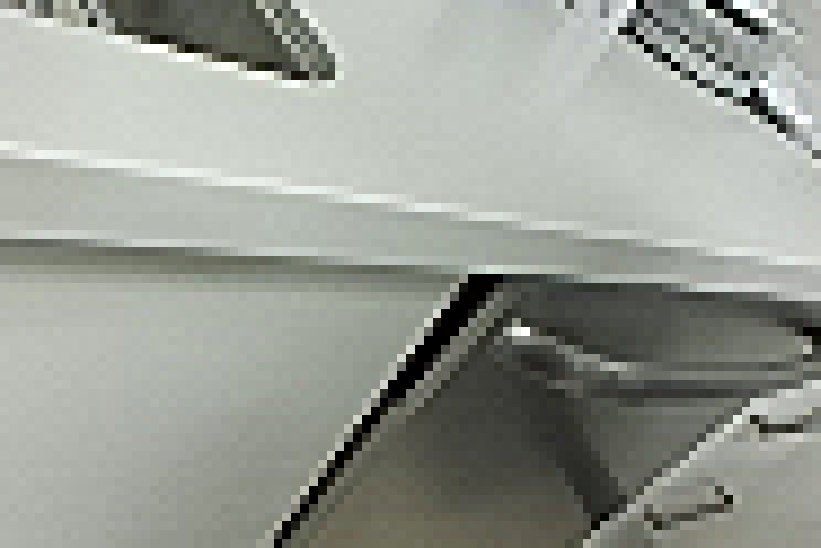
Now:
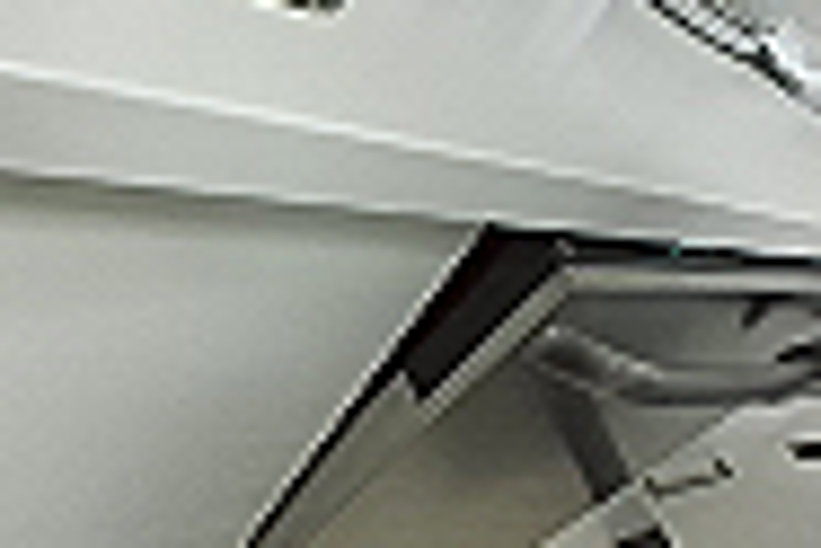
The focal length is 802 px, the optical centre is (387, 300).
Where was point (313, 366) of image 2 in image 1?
[314, 405]
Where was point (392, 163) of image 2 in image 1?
[383, 221]
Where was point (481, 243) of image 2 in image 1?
[472, 288]
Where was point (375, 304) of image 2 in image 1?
[371, 347]
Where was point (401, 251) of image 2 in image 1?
[395, 298]
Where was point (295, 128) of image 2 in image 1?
[292, 193]
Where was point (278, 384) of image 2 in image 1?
[280, 422]
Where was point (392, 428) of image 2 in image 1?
[391, 463]
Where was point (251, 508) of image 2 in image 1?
[256, 539]
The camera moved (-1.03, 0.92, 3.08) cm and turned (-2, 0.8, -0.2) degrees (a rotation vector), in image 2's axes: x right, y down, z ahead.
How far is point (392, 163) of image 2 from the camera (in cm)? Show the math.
In image 1: (383, 221)
Lens distortion: small
Corrected for the turn = (383, 221) rotated by (2, -0.8, 0.2) degrees = (372, 193)
Shift in y = 193 - 163 = 30 px
Pixels from centre = 193 - 300 = -107 px
Depth = (focal length × move down - pixels from centre × move ahead) / shift = (802 × 0.92 - (-107) × 3.08) / 30 = (737.84 - (-329.56)) / 30 = 1067.4 / 30 = 35.6 cm
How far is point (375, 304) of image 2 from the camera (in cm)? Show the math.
In image 1: (371, 347)
Lens distortion: small
Corrected for the turn = (371, 347) rotated by (2, -0.8, 0.2) degrees = (360, 319)
Shift in x = 360 - 375 = -15 px
Pixels from centre = 360 - 387 = -27 px
Depth = (focal length × move right - pixels from centre × move ahead) / shift = (802 × (-1.03) - (-27) × 3.08) / (-15) = (-826.06 - (-83.16)) / (-15) = -742.9 / (-15) = 49.5 cm
